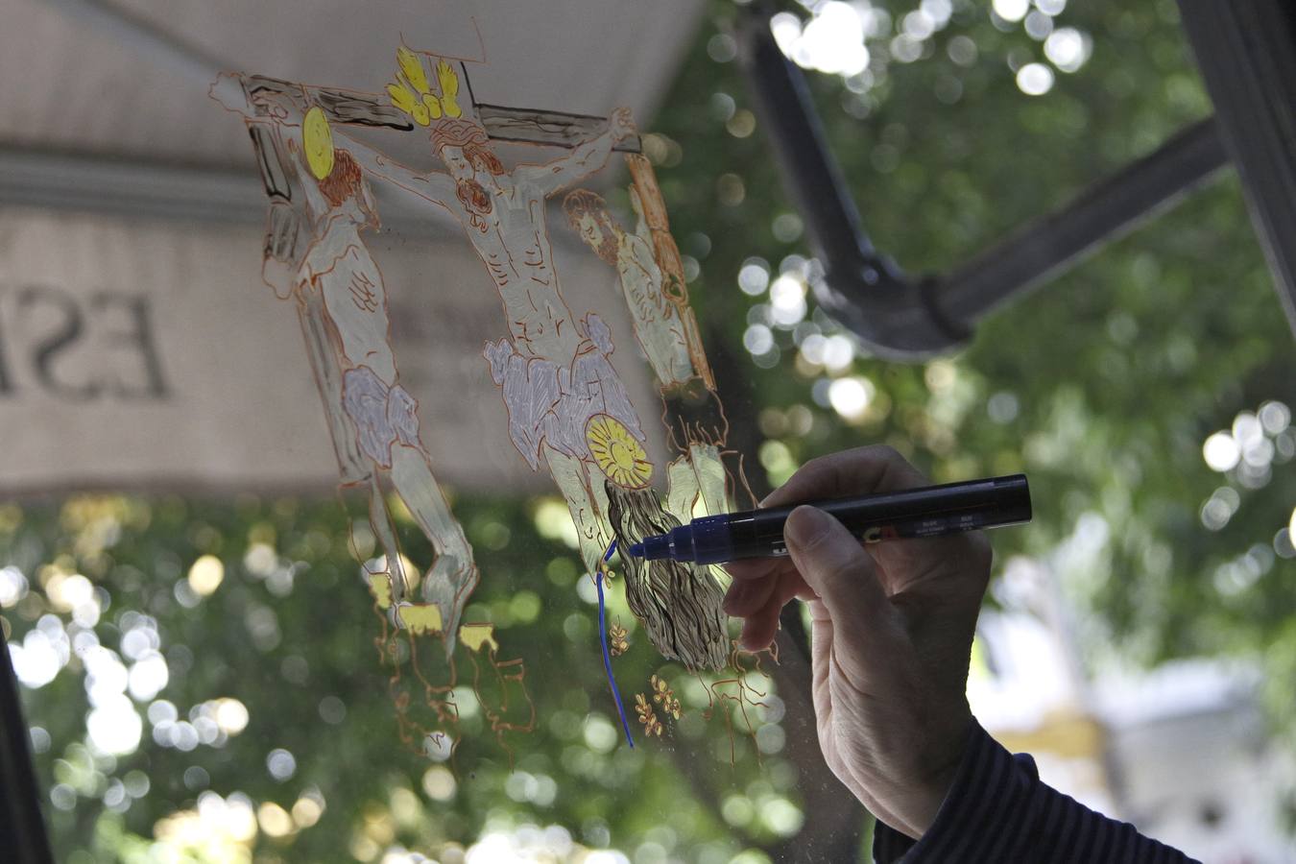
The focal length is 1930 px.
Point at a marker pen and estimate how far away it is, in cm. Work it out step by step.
Pixel: (854, 517)
Endpoints: (629, 552), (1029, 497)
Size in the image = √((1029 - 629)² + (552 - 497)²) = 404 px
Physical size ≈ 13.5 cm
Depth = focal length × physical size / size in the image = 1930 × 13.5 / 404 = 64.5 cm
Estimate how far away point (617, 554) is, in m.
0.646
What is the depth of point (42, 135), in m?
0.633
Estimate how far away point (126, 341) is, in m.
0.645
